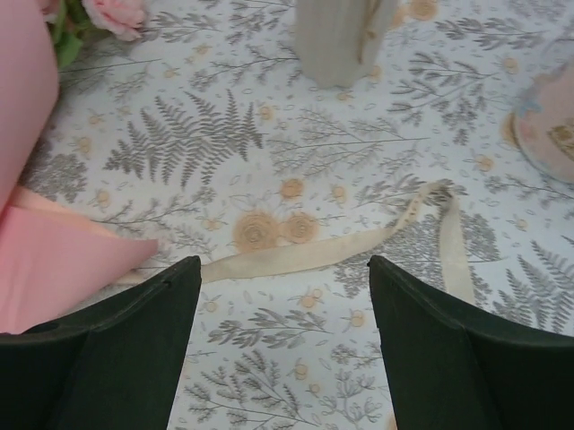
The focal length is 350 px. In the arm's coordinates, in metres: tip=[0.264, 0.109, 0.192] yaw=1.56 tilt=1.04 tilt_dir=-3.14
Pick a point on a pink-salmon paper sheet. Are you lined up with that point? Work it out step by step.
Pink-salmon paper sheet: at (58, 257)
Going straight down, the gripper lands at: (291, 271)
Gap right in the picture ≈ -0.215 m
Gap up in the picture ≈ 0.012 m
Picture right, in the arm's axes = (cos(yaw), sin(yaw)) = (cos(1.56), sin(1.56)) = (0.011, 1.000)
Picture up, in the arm's axes = (-sin(yaw), cos(yaw)) = (-1.000, 0.011)
Move = gap right · picture right + gap up · picture up = -0.215 · (0.011, 1.000) + 0.012 · (-1.000, 0.011) = (-0.014, -0.215) m
Target = tip + move = (0.264, 0.109) + (-0.014, -0.215) = (0.250, -0.106) m
Length of the move = √((-0.014)² + (-0.215)²) = 0.215 m
Lined up (within 0.02 m)? 0.215 ≥ 0.02, so no
